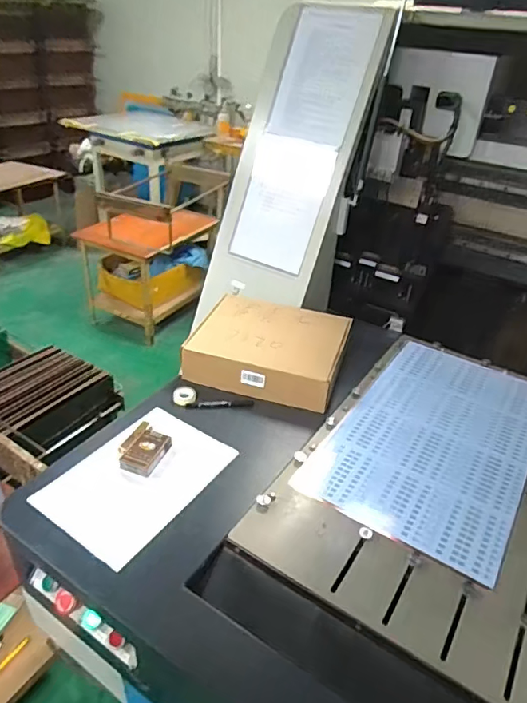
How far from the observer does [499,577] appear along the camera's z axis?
2.482ft

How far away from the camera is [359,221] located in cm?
139.4

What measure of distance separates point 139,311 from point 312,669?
218.5 cm

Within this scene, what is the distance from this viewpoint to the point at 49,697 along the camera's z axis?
1.294 m

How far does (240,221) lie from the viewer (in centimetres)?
137.6

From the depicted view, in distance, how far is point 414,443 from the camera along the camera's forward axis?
98.9cm

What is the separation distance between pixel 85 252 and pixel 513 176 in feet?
6.712

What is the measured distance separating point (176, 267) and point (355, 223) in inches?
61.11

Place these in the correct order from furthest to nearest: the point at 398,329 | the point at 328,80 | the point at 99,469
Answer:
1. the point at 398,329
2. the point at 328,80
3. the point at 99,469

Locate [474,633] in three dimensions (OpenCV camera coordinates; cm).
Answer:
(28.2, 37.6, 68.6)

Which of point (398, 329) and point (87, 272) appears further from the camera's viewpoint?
point (87, 272)

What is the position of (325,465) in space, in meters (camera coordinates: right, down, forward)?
(0.112, 0.206, 0.932)

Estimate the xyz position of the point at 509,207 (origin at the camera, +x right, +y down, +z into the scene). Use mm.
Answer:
(661, -387, 1377)

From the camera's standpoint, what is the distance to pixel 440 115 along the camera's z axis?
132.0cm

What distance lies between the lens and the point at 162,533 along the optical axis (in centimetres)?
80.6

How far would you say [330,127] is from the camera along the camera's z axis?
1.276 meters

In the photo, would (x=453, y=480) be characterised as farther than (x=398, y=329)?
No

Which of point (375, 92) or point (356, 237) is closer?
point (375, 92)

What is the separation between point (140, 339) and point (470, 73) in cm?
199.1

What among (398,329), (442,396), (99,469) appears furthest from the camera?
(398,329)

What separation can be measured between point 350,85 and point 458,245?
1.787ft

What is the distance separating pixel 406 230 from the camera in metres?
1.400

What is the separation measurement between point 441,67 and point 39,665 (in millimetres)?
1779
